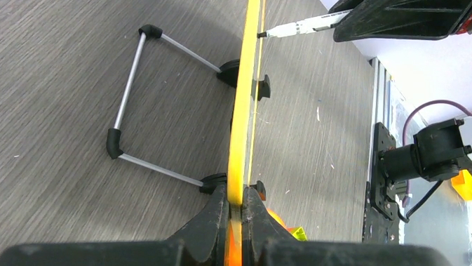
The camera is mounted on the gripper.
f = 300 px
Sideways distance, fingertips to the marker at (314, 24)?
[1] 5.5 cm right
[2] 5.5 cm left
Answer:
1
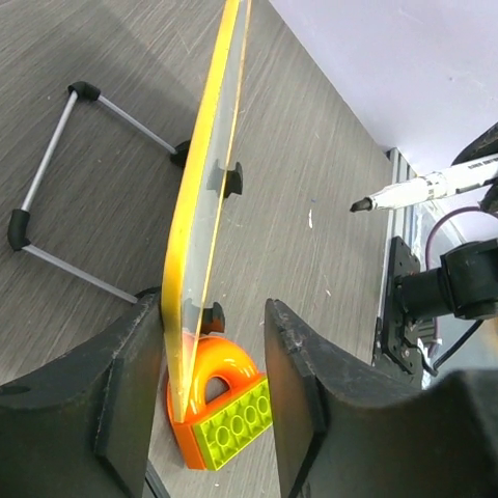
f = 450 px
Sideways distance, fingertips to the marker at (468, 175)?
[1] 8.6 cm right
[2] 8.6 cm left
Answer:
1
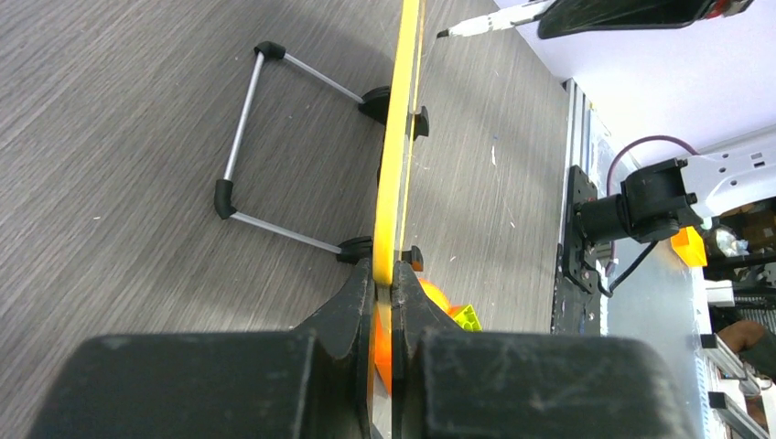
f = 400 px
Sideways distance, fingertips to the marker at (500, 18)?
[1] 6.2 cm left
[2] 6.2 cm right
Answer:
2
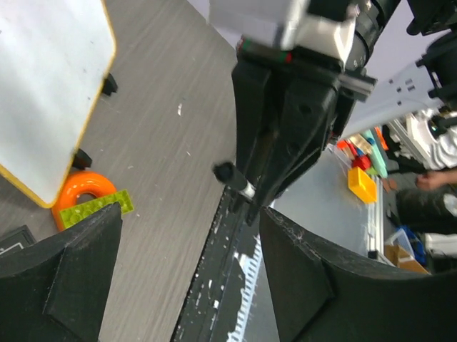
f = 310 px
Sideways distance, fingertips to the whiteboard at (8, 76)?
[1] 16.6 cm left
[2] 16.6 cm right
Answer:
1
